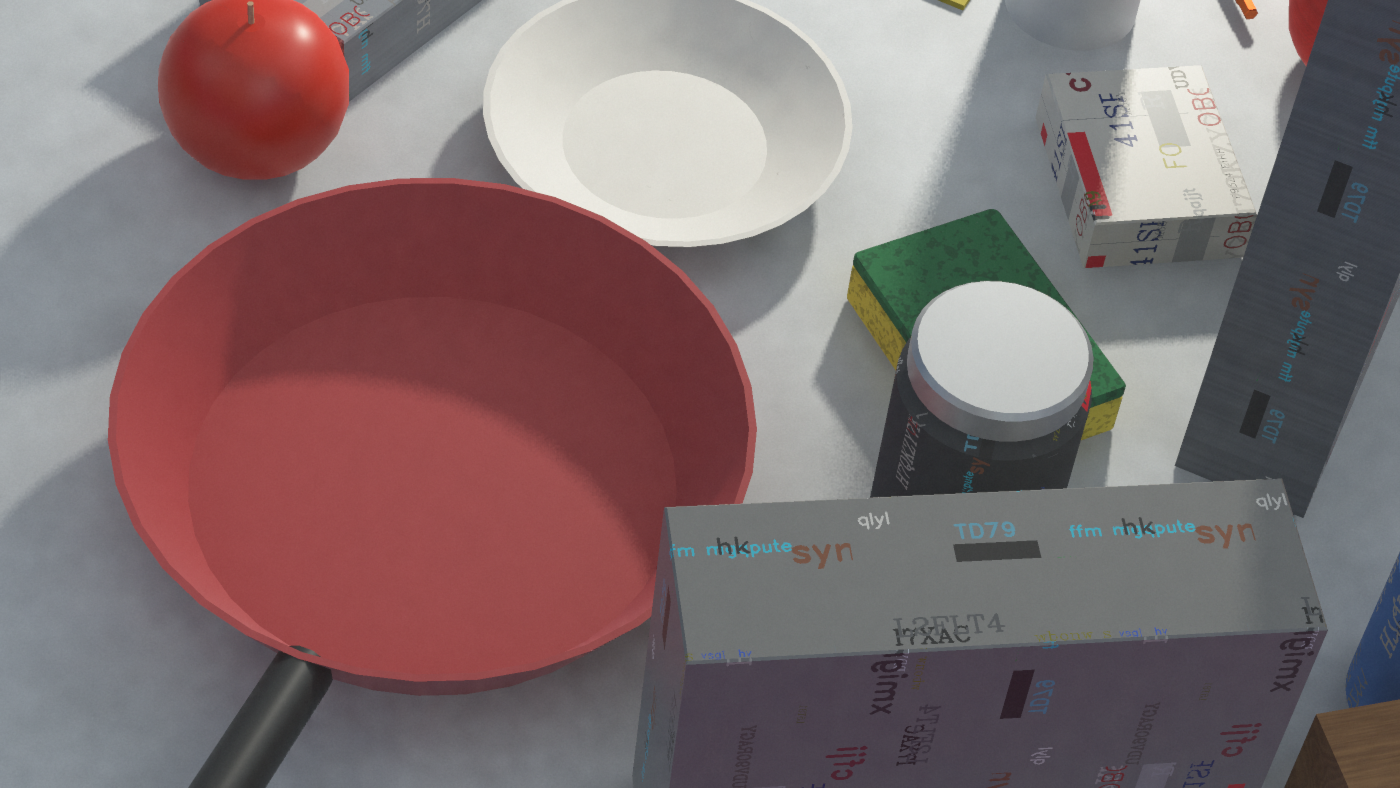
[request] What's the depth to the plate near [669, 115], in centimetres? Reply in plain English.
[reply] It's about 127.9 centimeters away.
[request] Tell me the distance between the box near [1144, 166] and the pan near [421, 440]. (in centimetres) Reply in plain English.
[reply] Roughly 32.7 centimeters.
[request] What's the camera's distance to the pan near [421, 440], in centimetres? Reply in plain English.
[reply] I'd say 115.7 centimeters.
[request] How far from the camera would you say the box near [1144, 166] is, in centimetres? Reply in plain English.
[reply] Looks like 124.9 centimeters.
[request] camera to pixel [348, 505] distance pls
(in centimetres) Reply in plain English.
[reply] 113.4 centimeters or so.
